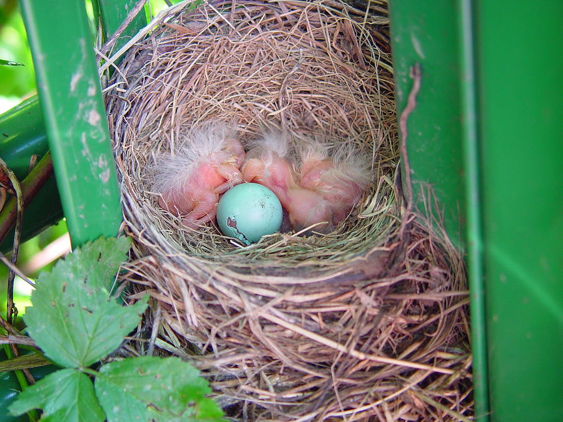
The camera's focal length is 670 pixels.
The range from the camera to the baby bird near (199, 172) is 24.5 centimeters.
A string stretched from the green leaf near (81, 306) to the blue egg near (249, 212) would measure 7.5 centimeters.
Seen from the camera, the green leaf near (81, 306) lies at a depth of 16.6 centimeters.
The distance from the camera to the blue egg near (249, 212) comes out to 22.5 centimeters.
When the point at (254, 341) and the point at (274, 140) are compared by distance to the camera, the closer is the point at (254, 341).
